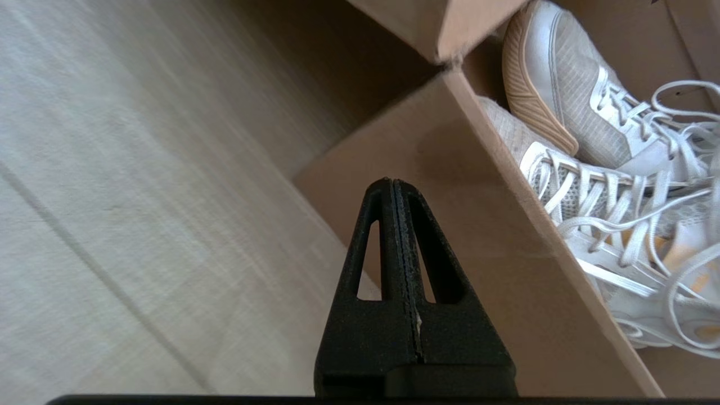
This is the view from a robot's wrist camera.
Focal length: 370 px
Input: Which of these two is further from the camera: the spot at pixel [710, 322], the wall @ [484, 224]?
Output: The spot at pixel [710, 322]
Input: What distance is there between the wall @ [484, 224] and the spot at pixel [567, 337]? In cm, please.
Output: Approximately 5 centimetres
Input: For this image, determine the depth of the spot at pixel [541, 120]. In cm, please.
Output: Approximately 24 centimetres
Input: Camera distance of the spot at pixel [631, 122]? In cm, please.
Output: Approximately 24 centimetres
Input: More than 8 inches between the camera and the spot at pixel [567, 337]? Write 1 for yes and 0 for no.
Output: 0
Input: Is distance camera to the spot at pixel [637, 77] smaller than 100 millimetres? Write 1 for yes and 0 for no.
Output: 0
